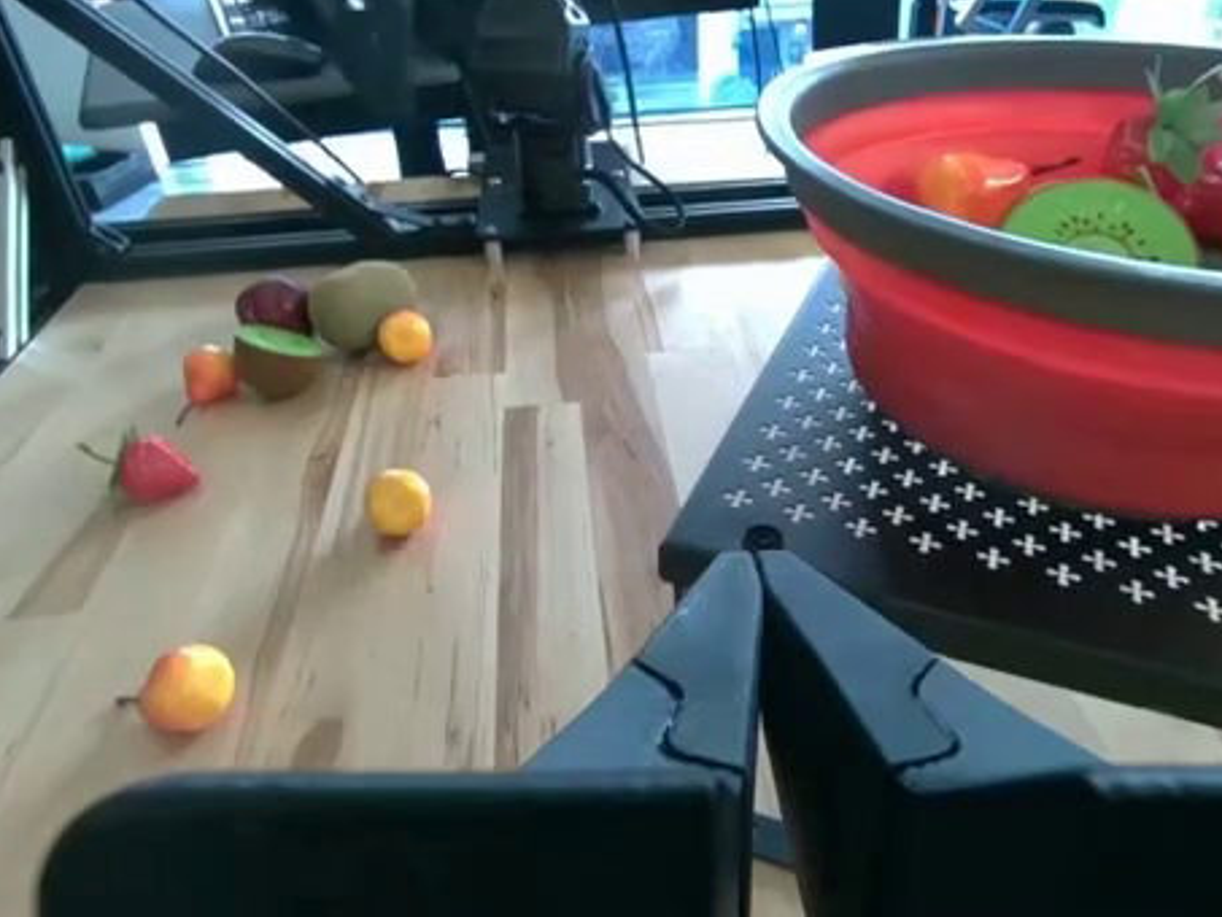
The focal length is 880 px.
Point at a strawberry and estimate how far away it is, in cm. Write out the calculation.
Location: (155, 476)
Endpoints: (112, 486), (166, 443)
Size in the image = sqrt((166 - 112)^2 + (486 - 443)^2) = 69 px
Real size: about 3.4 cm
Depth = focal length * real size / size in the image = 880 * 3.4 / 69 = 43.4 cm
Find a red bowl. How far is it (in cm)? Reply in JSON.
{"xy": [1131, 422], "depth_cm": 18.1}
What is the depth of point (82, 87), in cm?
79.1
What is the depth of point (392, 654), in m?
0.36
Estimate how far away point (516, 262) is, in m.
0.67
